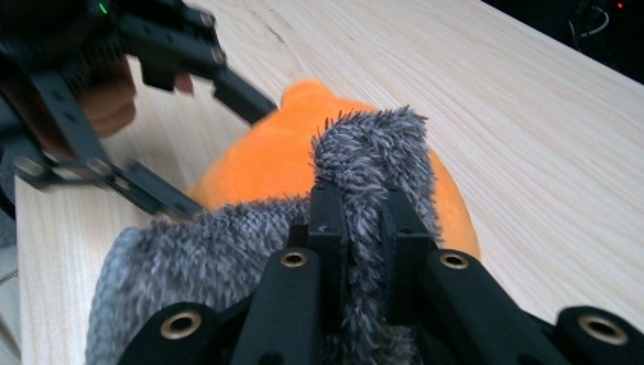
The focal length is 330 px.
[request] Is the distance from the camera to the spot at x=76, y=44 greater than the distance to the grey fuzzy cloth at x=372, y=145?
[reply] Yes.
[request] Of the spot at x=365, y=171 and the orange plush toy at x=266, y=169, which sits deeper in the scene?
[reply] The orange plush toy at x=266, y=169.
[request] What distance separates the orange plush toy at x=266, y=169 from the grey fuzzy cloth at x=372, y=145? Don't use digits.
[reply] Four centimetres.
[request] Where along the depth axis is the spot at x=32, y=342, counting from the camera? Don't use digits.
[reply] Seventeen centimetres.
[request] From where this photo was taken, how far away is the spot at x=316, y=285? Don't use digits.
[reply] Six centimetres.
